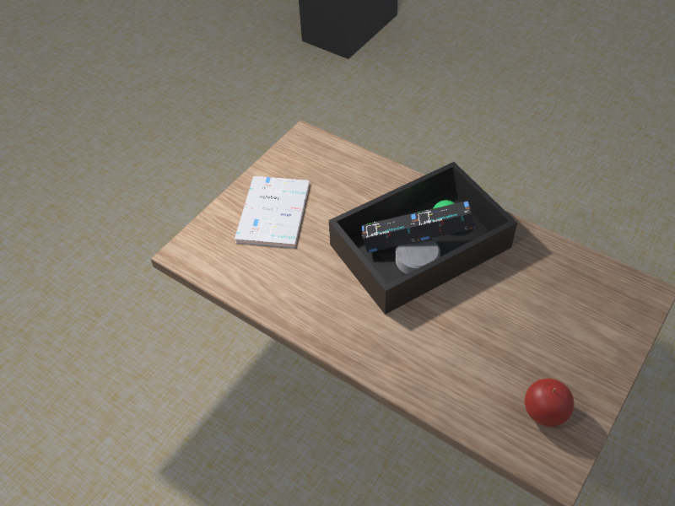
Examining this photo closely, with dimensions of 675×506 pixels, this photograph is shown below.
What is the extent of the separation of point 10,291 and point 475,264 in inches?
63.14

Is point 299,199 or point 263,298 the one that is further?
point 299,199

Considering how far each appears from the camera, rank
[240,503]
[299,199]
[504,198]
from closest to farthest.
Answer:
1. [299,199]
2. [240,503]
3. [504,198]

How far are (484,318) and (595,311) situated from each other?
0.204 meters

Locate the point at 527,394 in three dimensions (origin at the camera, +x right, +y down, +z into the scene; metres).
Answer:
(0.309, 0.230, 1.165)

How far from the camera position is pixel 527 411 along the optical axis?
1164mm

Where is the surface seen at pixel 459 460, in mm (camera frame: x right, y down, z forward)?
(322, 549, 1894)

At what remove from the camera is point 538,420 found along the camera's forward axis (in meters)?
1.150

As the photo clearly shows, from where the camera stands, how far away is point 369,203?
1.409m

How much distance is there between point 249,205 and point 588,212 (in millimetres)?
1391

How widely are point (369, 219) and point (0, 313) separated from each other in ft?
4.614

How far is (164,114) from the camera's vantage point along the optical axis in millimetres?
2832

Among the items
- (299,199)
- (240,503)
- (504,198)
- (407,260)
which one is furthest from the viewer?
(504,198)

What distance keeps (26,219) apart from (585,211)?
192.7 cm

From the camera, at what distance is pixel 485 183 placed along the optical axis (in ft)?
8.313

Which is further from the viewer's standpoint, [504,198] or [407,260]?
[504,198]

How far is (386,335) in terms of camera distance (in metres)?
1.303

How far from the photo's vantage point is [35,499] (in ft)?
6.121

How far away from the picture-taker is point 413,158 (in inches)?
103.43

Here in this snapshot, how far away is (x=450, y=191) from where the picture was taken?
4.990ft

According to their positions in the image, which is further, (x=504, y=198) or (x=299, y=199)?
(x=504, y=198)

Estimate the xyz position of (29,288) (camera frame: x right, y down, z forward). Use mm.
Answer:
(-991, 115, 2304)

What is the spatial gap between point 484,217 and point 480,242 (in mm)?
118
